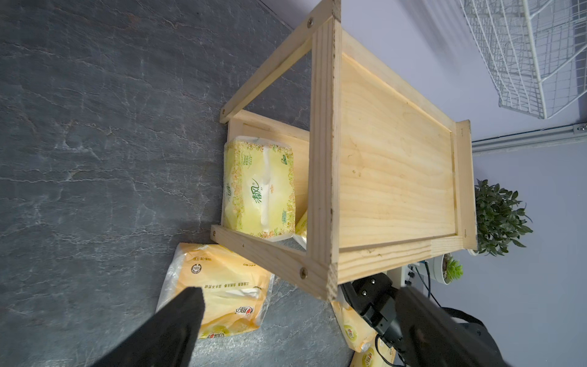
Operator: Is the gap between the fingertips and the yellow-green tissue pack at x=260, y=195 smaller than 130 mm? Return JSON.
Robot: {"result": false}
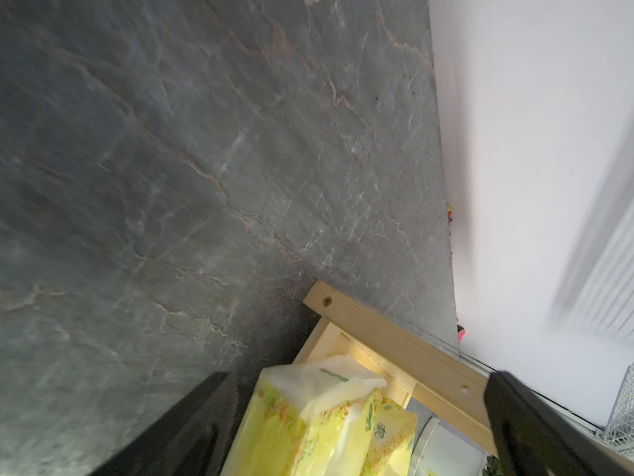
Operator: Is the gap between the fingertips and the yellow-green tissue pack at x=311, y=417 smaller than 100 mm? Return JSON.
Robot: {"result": true}
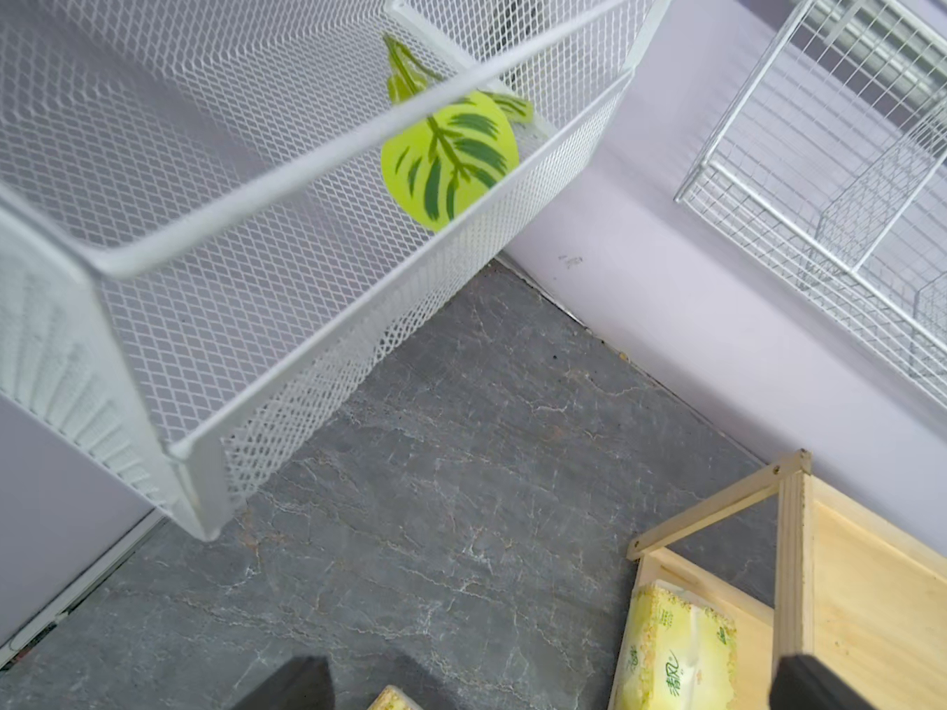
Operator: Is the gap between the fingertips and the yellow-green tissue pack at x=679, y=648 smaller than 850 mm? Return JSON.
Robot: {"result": true}
